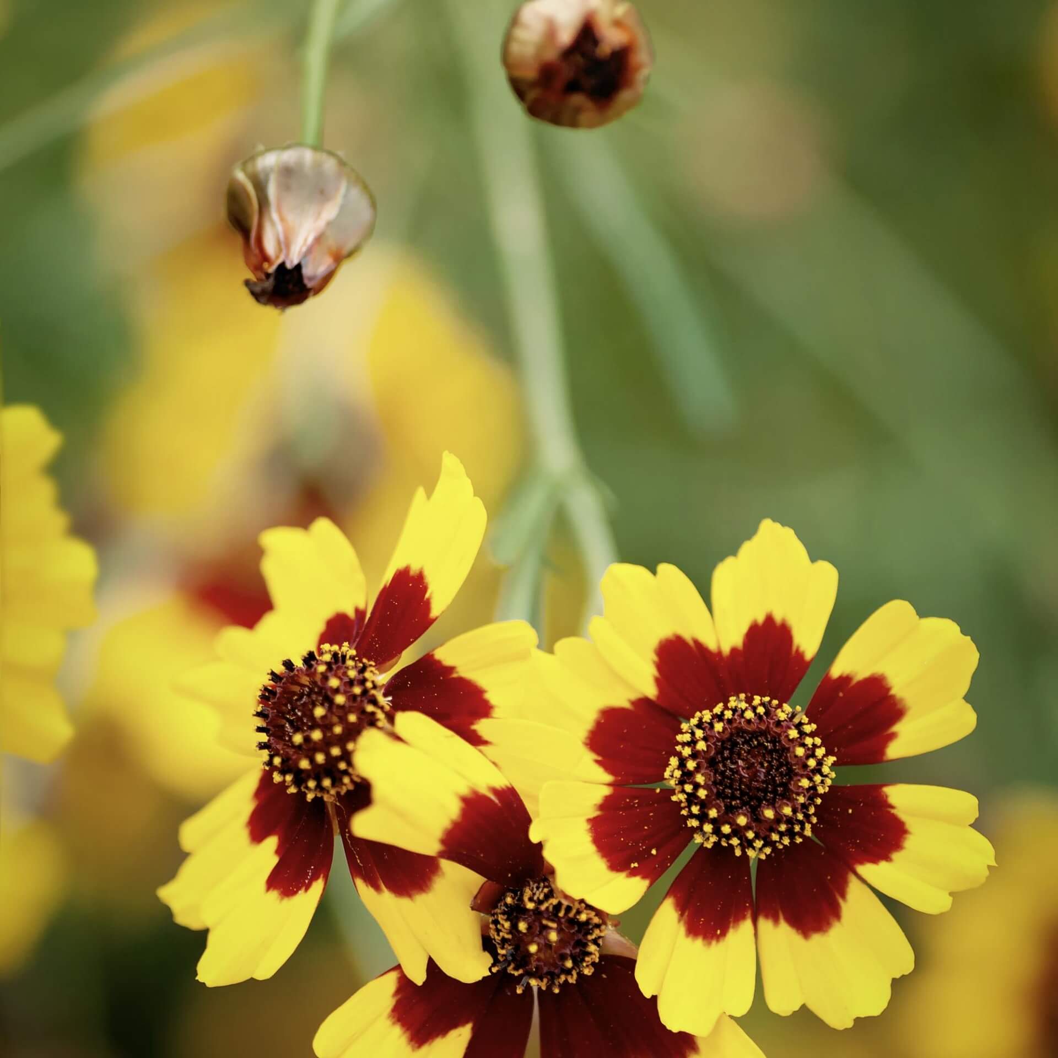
Operator: depth of the disc floret near (749, 775)
Answer in metres. Answer in a sentence.
Robot: It's 0.103 m away.
Operator: The flower head near (319, 733) and the drooping seed pod near (297, 219): distance in metres? Answer in a sentence.
Robot: I'd say 0.031 m.
Operator: Tell me the distance from the viewpoint to the flower head near (319, 733). Answer in metres. Tell me briefly.
Robot: 0.101 m, roughly.
Operator: Depth of the yellow petal near (426, 564) from the viewer in metres? Tell me briefly.
Robot: 0.098 m or so.
Operator: How far from the camera would you say pixel (429, 697) is in metres? Answer in a sentence.
Robot: The depth is 0.102 m.
Operator: From the camera, how far is the drooping seed pod near (297, 219) in metres? Tell me briefly.
Robot: 0.102 m from the camera.
Operator: What's the camera's distance to pixel (266, 728) in metres? Answer in a sentence.
Robot: It's roughly 0.104 m from the lens.
